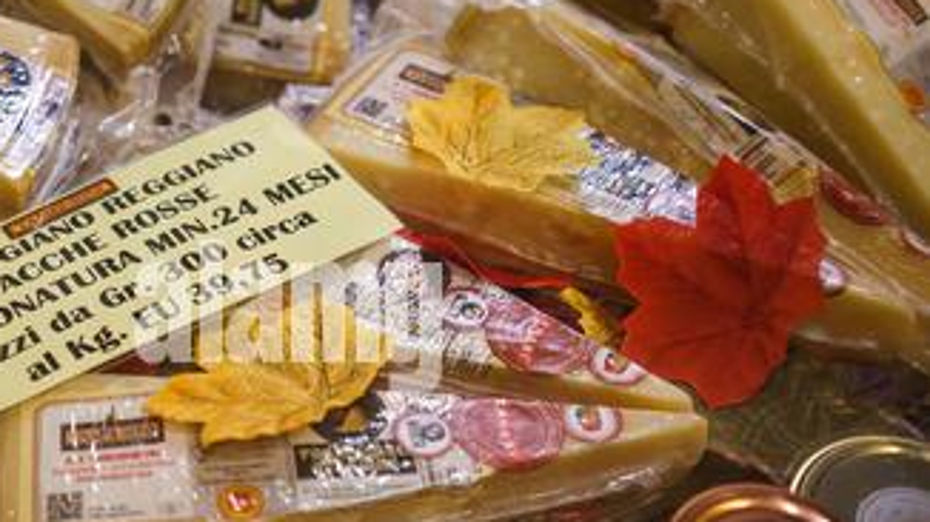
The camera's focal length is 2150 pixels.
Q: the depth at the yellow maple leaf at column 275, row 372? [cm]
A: 60.5 cm
